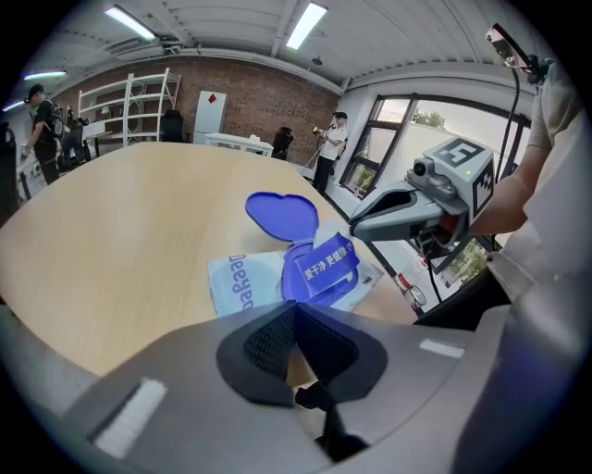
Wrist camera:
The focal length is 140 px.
(1) Straight-line distance, point (266, 204) to point (300, 112)? In cm, please. Leave out the unit.
Solution: 413
(2) Report the point-to-point distance between point (376, 120) and point (357, 171). In cm, please. Leave out the unit.
Solution: 119
(3) How distant is point (265, 221) from point (249, 236)? In cm, please. Leave out the unit.
Solution: 6
(4) Which is closest to the camera between point (266, 204) and point (298, 122)?
Solution: point (266, 204)
